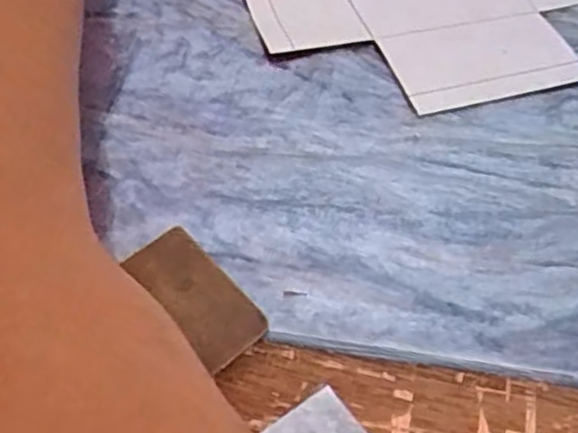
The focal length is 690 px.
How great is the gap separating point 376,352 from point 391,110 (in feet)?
0.329

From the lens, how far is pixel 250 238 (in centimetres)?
22.8

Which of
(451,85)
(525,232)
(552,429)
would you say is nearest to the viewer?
(552,429)

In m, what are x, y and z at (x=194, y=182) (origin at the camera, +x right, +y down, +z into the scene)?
(-0.033, -0.012, 0.244)

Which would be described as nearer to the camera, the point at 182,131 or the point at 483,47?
the point at 182,131

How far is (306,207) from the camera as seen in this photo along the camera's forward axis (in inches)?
9.31

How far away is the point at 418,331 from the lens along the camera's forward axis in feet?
0.693

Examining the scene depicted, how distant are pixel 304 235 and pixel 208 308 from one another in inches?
1.62

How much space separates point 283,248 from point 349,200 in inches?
1.19

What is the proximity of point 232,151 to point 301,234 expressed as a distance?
4.5 centimetres

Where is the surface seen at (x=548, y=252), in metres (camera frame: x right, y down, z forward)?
(0.088, 0.012, 0.230)

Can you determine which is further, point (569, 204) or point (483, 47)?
point (483, 47)

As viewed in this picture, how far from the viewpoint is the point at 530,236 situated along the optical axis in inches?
9.19

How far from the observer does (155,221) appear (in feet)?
0.758

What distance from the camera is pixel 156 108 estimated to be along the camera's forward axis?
261 millimetres

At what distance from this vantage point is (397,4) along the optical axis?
0.301m

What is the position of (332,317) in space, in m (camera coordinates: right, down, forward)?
(0.014, 0.031, 0.213)

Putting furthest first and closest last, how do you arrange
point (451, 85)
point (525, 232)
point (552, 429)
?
point (451, 85) → point (525, 232) → point (552, 429)

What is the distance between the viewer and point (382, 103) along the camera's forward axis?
0.879 ft

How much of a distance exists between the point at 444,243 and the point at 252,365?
0.075 m

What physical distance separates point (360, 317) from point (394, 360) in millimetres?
16

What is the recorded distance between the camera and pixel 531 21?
1.002 feet
